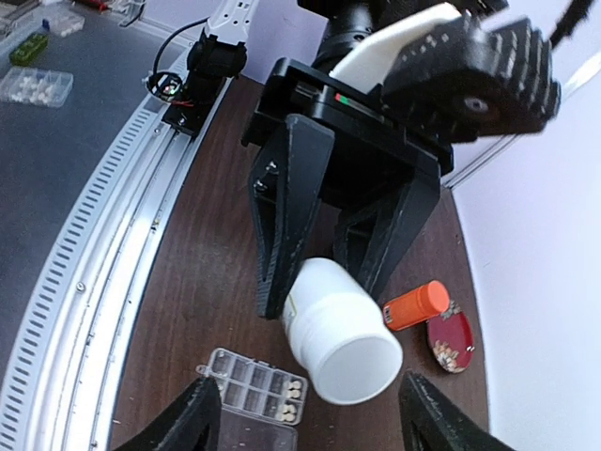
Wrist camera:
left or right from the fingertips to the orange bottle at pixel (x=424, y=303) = Right.
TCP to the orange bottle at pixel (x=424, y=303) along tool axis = 29.8 cm.
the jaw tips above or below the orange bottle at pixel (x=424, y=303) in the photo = Below.
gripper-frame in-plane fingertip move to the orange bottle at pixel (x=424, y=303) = Right 17.6 cm and down 20.0 cm.
